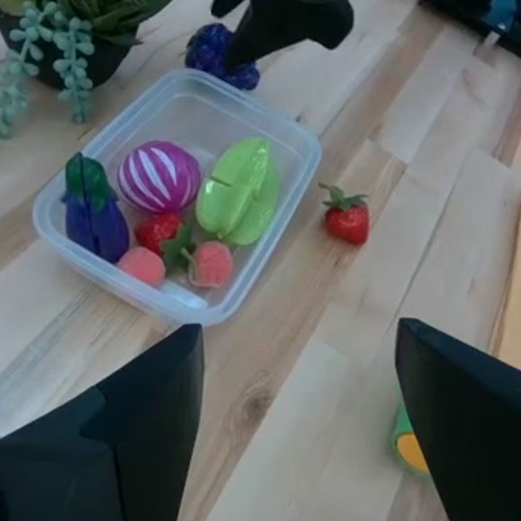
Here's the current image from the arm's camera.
Query: In a mirror-image copy of this picture, where would the leafy green plant located at x=114, y=17 be relative to the strawberry located at x=347, y=216: right or left?
Result: right
Query: Counting pixel columns from the left edge, does the blue-purple toy eggplant located at x=97, y=228 come before the middle column?
Result: yes
Query: Suppose the strawberry located at x=347, y=216 leans over sideways onto the blue-purple toy eggplant located at x=97, y=228. Which side of the strawberry located at x=347, y=216 should be propped, left or right, camera's view?
Result: left
